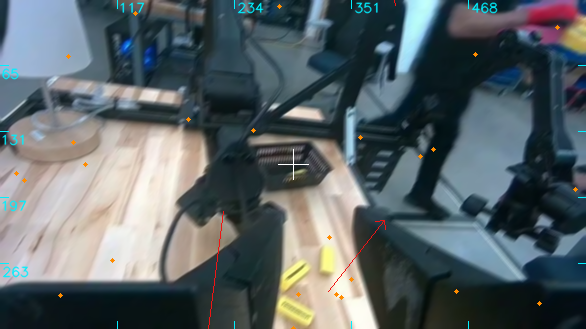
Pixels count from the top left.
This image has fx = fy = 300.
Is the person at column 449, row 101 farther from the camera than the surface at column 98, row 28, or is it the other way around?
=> surface at column 98, row 28
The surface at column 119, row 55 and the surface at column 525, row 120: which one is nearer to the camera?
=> surface at column 119, row 55
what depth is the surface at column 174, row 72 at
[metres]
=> 2.69
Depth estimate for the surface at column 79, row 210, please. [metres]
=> 0.48
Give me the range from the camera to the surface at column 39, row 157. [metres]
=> 0.54
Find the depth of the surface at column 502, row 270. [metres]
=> 1.86
